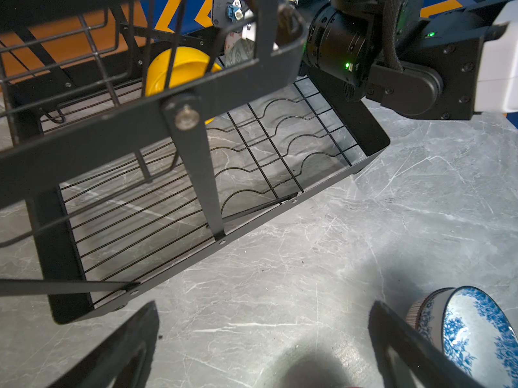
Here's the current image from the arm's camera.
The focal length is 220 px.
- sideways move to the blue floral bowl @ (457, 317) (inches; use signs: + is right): 9.2
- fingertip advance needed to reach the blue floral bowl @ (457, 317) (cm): 10.5
